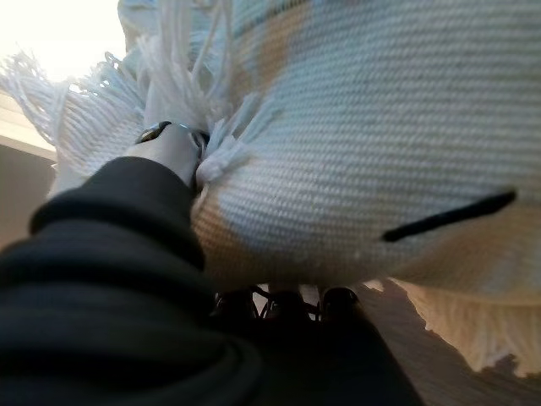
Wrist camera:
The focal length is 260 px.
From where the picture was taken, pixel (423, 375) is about 36.2 centimeters away.
